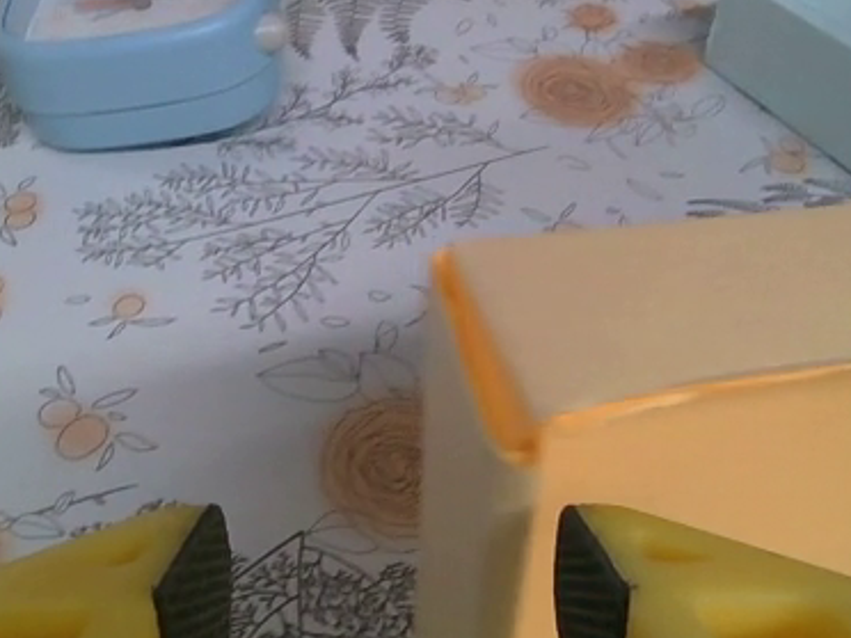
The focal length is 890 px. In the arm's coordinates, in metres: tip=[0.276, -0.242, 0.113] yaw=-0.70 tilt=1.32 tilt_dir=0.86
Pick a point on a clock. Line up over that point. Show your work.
Clock: pixel (136, 30)
Spot straight below the gripper: below the image
Gap right in the image ≈ -0.078 m
Gap up in the image ≈ 0.209 m
Image right, in the arm's axes = (cos(yaw), sin(yaw)) = (cos(-0.70), sin(-0.70)) = (0.765, -0.644)
Image up, in the arm's axes = (-sin(yaw), cos(yaw)) = (0.644, 0.765)
Move = gap right · image right + gap up · image up = -0.078 · (0.765, -0.644) + 0.209 · (0.644, 0.765) = (0.075, 0.210) m
Goal = tip + move = (0.276, -0.242) + (0.075, 0.210) = (0.351, -0.032) m
Length of the move = √(0.075² + 0.210²) = 0.223 m
Lined up to begin with (within 0.02 m)? 0.223 ≥ 0.02, so no
